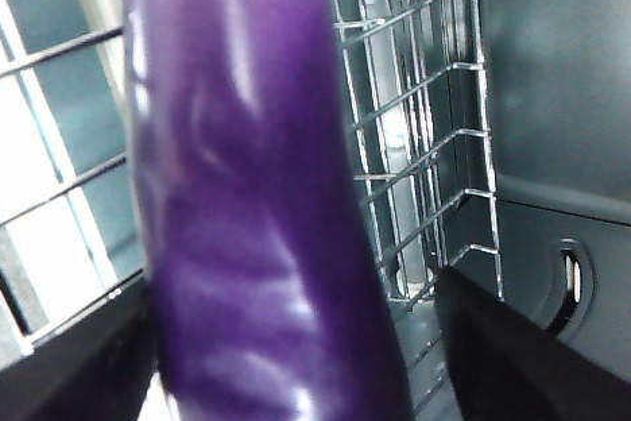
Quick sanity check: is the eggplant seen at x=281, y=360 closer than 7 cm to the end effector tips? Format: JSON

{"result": true}

